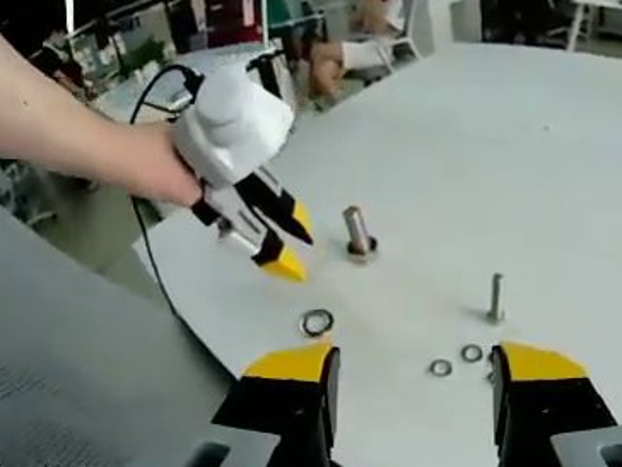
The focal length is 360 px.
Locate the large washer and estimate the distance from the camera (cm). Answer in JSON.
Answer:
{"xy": [318, 324], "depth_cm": 35.0}

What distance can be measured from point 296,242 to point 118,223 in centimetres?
234.1

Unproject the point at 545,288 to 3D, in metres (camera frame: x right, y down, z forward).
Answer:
(0.217, 0.059, 0.288)

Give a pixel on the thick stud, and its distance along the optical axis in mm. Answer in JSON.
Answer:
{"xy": [359, 231], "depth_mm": 374}

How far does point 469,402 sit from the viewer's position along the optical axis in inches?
9.47

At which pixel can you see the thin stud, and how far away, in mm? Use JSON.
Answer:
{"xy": [496, 295], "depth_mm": 264}

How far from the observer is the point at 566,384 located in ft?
0.234

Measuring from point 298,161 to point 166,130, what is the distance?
0.386 metres

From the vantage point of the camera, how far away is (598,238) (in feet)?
0.988

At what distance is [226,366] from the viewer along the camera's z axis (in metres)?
0.340

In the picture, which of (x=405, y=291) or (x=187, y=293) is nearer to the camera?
(x=405, y=291)

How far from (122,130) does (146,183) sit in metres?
0.044

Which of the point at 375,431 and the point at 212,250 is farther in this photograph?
the point at 212,250

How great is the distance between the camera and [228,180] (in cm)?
25.4

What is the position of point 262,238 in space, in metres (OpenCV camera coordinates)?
(-0.041, 0.005, 0.302)

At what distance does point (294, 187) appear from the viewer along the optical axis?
56.5 cm

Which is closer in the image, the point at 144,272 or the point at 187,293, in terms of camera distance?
the point at 187,293

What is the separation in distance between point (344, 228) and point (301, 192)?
0.125m

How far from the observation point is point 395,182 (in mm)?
496

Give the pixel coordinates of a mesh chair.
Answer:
(31, 426)

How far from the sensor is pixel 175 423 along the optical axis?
0.302 meters
